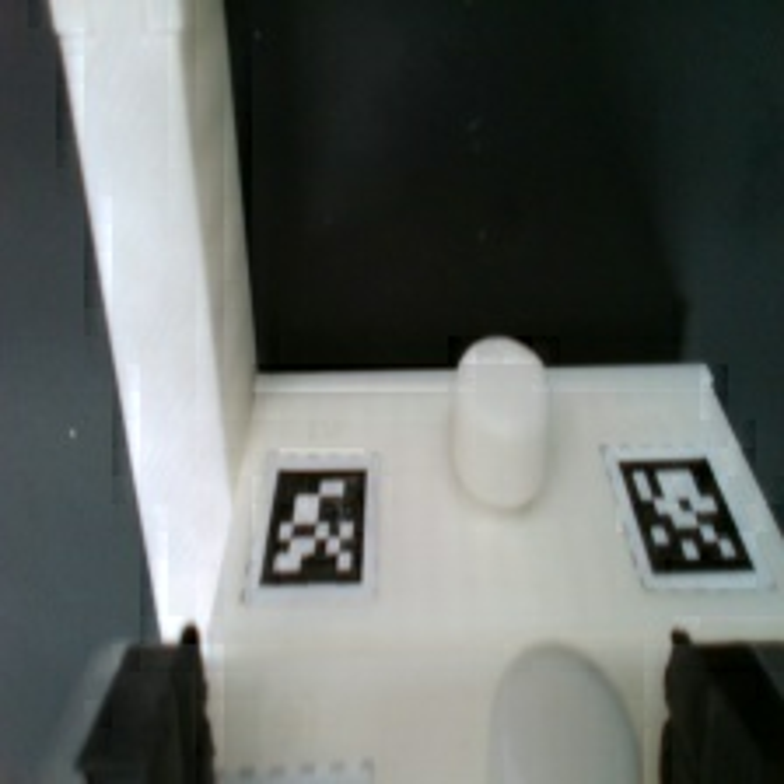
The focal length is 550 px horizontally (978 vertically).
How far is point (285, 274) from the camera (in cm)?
13.3
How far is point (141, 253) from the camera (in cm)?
9.9
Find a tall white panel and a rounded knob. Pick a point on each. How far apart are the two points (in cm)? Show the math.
Tall white panel: pixel (159, 246), depth: about 9.9 cm
Rounded knob: pixel (502, 421), depth: about 11.2 cm
Gap across the image: about 6.6 cm
Depth gap = 11.2 - 9.9 = 1.3 cm
Straight-line distance = sqrt(gap across the image^2 + depth gap^2) = sqrt(6.6^2 + 1.3^2) = 6.7 cm
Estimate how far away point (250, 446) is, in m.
0.127
